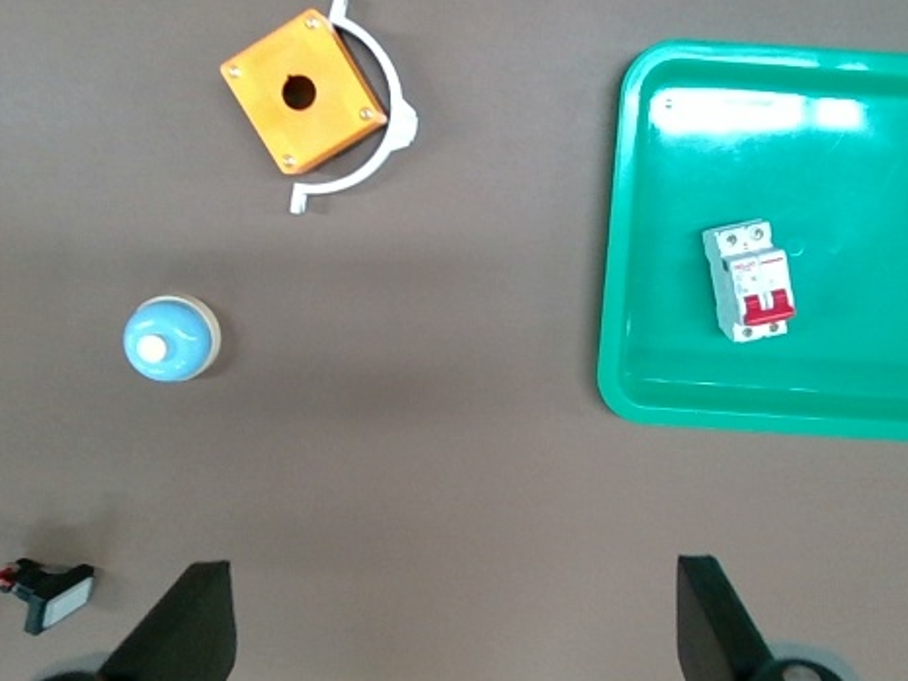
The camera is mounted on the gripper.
In the pointing direction, the distance still to close between the jaws and the breaker is 31.9 centimetres.
The lateral move that lines the hand up with the breaker is 16.8 centimetres right.
